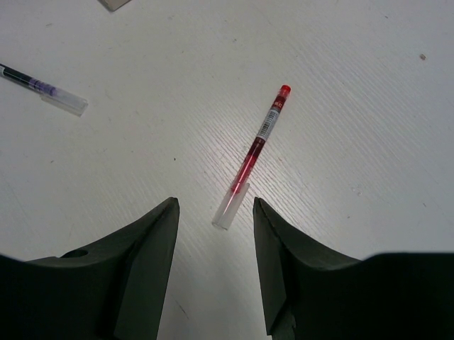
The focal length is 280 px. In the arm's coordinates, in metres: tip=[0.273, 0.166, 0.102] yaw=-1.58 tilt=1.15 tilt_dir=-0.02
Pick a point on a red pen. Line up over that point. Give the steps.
Red pen: at (225, 212)
Where the gripper would land: (217, 220)
Gap right in the picture ≈ 0.006 m
Gap up in the picture ≈ 0.007 m
Picture right, in the arm's axes = (cos(yaw), sin(yaw)) = (cos(-1.58), sin(-1.58)) = (-0.009, -1.000)
Picture up, in the arm's axes = (-sin(yaw), cos(yaw)) = (1.000, -0.009)
Move = gap right × picture right + gap up × picture up = 0.006 × (-0.009, -1.000) + 0.007 × (1.000, -0.009) = (0.007, -0.006) m
New position = tip + move = (0.273, 0.166) + (0.007, -0.006) = (0.280, 0.160) m
Distance to move = √(0.007² + (-0.006)²) = 0.009 m
Lined up before the move (within 0.02 m)? 0.009 < 0.02, so yes
